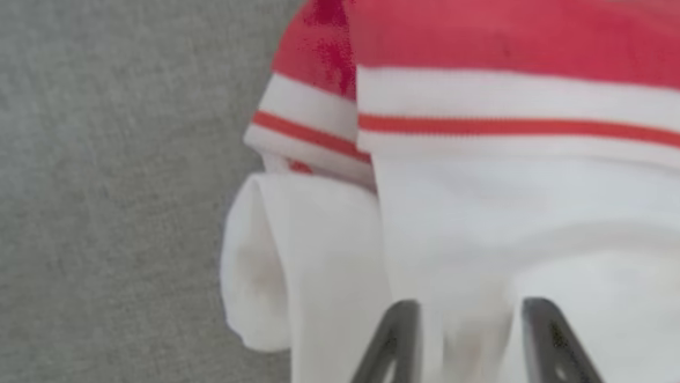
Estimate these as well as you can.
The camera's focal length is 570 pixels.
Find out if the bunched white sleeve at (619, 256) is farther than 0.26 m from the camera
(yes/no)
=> no
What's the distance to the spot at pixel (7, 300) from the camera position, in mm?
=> 160 mm
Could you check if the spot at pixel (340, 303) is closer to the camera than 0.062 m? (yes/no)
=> no
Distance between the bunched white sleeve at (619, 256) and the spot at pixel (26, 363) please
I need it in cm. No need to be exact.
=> 15 cm
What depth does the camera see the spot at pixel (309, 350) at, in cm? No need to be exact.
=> 13 cm
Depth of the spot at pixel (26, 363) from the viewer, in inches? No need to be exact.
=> 6 in
